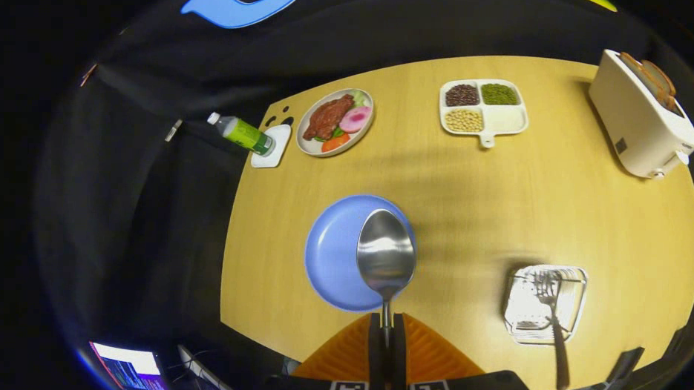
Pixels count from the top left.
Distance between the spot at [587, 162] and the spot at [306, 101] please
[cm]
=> Roughly 72.9 cm in a straight line.
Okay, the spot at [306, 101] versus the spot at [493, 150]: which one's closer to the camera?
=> Going with the spot at [493, 150].
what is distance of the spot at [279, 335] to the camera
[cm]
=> 42.6 cm, roughly.
